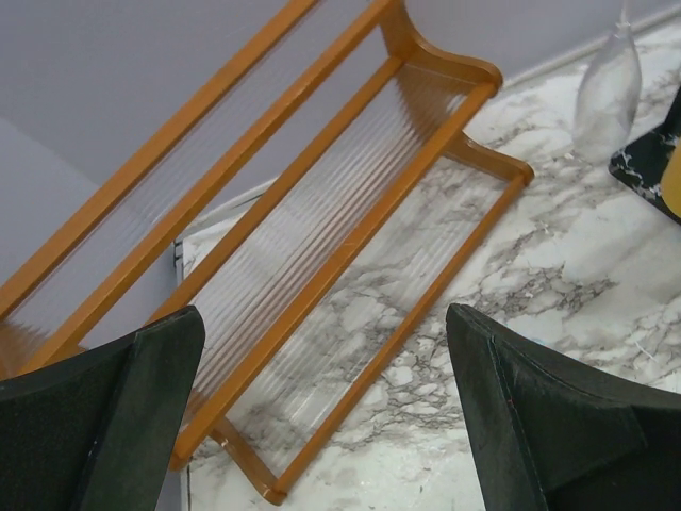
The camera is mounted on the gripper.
Is the spot at (x=444, y=56) more in the foreground than the spot at (x=136, y=115)? Yes or no? yes
Which object, the spot at (x=511, y=243) or the spot at (x=2, y=296), has more distance to the camera? the spot at (x=511, y=243)
Tell me the distance from the camera to the spot at (x=297, y=91). Roughly is fine. approximately 318 millimetres
Please compare the spot at (x=371, y=81) and the spot at (x=295, y=264) and say which is nearer to the camera. the spot at (x=371, y=81)
If I drew a straight line from the spot at (x=295, y=264) to the spot at (x=297, y=91), how long would it be? Roughly is fine. approximately 325 millimetres
